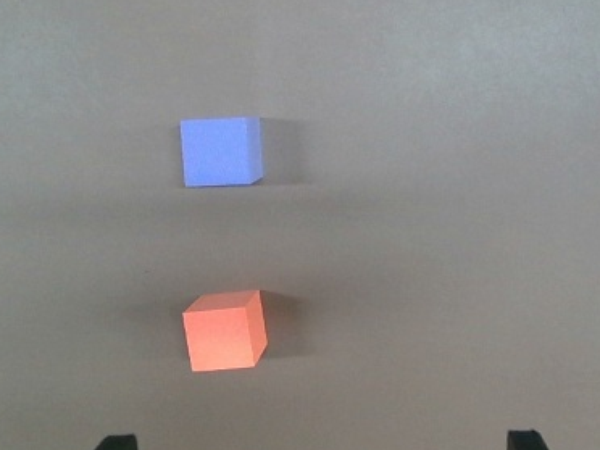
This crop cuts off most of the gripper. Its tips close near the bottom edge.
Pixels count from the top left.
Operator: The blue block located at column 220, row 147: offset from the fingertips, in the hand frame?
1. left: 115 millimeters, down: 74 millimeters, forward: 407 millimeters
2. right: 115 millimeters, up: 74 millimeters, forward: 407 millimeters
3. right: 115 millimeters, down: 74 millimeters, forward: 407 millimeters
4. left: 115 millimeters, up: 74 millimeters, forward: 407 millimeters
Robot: 4.
